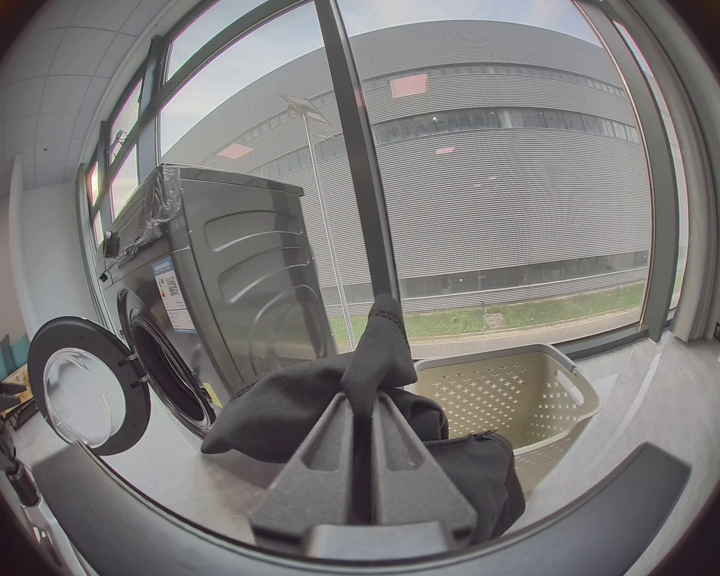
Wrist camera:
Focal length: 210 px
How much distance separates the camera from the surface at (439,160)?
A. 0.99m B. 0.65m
B.

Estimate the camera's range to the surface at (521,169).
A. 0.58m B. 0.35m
A.

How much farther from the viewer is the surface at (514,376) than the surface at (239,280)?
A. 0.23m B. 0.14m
B.

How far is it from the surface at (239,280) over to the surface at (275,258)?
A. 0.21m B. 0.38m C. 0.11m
C.

